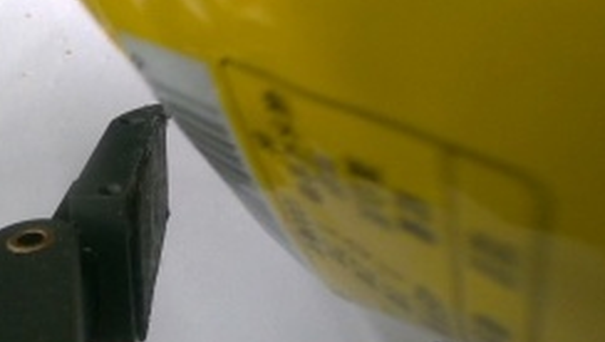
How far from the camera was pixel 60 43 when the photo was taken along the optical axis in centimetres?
23.9

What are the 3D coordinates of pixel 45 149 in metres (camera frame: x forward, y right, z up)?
(0.206, -0.103, 0.008)

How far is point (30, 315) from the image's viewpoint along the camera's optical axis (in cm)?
5.9

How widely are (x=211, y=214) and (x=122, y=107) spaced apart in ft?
0.217

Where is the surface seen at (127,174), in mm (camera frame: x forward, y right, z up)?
(82, -27, -1)

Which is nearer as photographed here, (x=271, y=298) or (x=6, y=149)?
(x=271, y=298)

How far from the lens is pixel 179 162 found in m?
0.194

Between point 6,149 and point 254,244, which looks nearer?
point 254,244

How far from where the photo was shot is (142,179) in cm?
8.5

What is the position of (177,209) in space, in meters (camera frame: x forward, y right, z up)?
(0.184, -0.043, -0.013)

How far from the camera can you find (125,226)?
0.076 m

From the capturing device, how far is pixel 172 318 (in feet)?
0.539

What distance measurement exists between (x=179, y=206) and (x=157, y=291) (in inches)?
1.18

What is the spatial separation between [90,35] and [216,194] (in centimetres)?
11.3

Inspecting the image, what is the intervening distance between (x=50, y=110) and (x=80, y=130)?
2.1 centimetres

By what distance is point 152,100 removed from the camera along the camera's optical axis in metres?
0.211

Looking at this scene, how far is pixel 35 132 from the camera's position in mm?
211

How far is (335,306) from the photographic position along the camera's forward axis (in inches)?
6.33
